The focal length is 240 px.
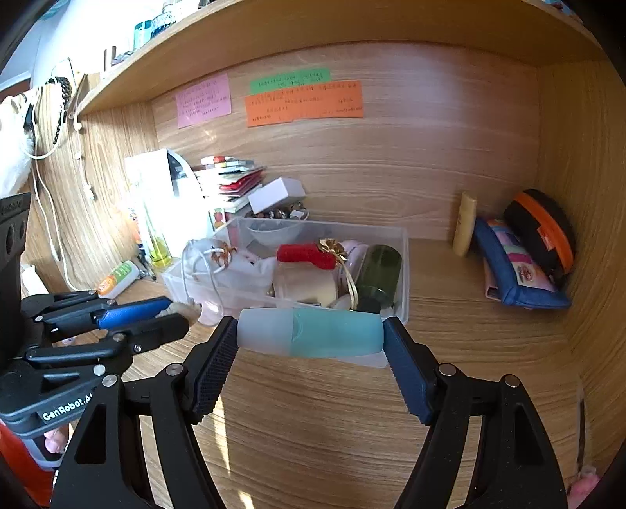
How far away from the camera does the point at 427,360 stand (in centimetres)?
7.8

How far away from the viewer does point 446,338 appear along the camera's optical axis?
0.743ft

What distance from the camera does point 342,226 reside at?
1.032 feet

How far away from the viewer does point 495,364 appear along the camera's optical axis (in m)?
0.181

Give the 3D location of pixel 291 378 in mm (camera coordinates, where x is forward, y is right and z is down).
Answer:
(213, -18, 114)

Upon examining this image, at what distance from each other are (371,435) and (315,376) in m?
0.080

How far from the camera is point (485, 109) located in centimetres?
24.8

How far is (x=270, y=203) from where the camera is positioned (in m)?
0.379

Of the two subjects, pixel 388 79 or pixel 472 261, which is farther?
pixel 472 261

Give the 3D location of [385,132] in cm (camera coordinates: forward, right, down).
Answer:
(33.4, 12.1, -20.3)

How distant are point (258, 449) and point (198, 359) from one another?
138 mm

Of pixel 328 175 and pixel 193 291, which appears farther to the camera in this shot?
pixel 328 175

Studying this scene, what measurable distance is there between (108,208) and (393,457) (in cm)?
59.3

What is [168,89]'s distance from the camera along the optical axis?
35.4cm

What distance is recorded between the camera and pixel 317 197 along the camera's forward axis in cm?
43.1

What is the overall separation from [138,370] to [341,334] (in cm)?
26.5

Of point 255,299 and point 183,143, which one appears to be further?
point 183,143

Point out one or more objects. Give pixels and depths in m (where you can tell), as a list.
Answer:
- dark green bottle [381,270]: 0.223 m
- white box [276,191]: 0.370 m
- clear plastic bin [404,249]
- frosted teal tube [310,333]: 0.108 m
- cream tube [463,223]: 0.323 m
